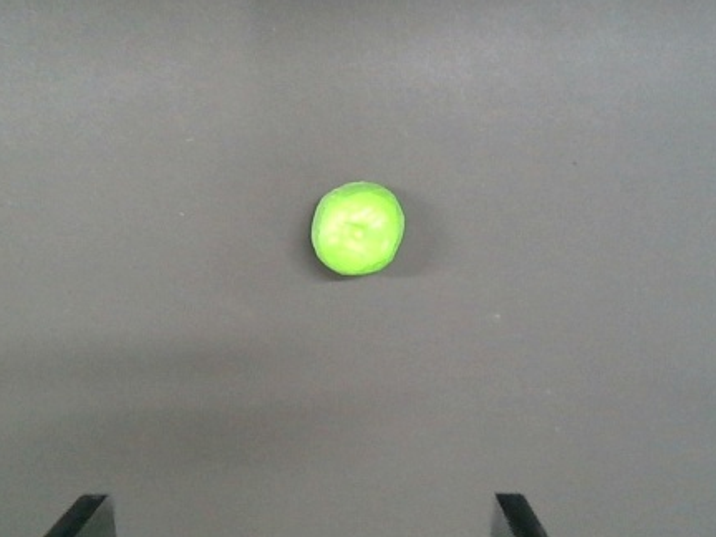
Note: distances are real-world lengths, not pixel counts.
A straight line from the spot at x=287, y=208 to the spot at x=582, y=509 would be 0.40 metres long.
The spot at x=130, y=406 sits 0.59 metres from the camera.
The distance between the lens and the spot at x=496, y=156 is 0.55 metres.
